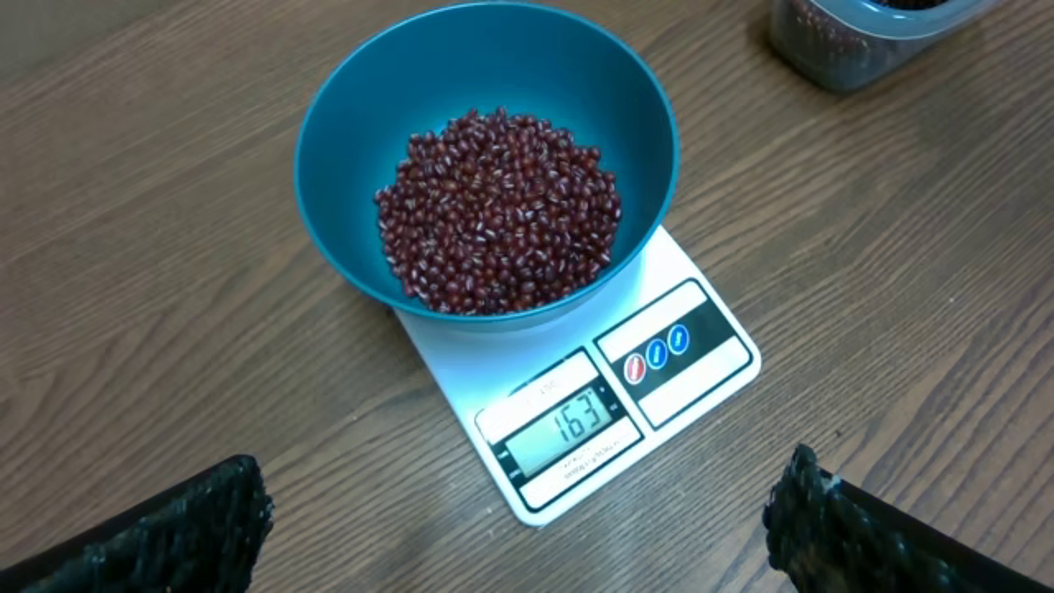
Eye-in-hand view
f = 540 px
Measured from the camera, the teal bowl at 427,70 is 28.1 cm away.
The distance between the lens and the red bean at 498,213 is 26.6 cm.
